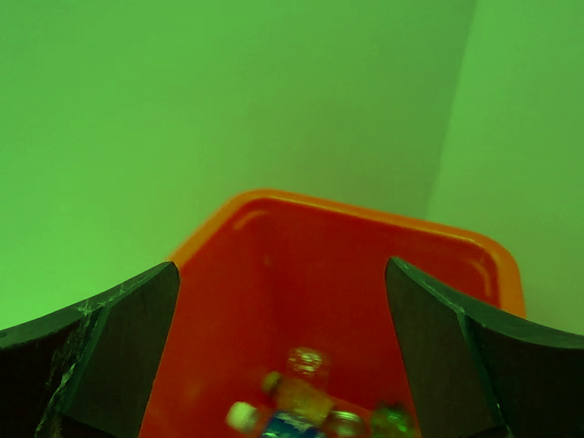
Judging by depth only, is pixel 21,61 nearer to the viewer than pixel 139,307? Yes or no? no
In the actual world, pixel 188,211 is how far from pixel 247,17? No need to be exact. I get 26cm.
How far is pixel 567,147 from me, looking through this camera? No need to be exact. That's 36cm.
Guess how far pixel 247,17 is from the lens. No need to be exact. I'd estimate 37cm.
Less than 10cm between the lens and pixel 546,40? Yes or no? no
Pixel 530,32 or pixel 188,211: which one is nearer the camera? Pixel 530,32 sits closer.
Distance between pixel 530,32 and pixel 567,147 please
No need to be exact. ~12cm
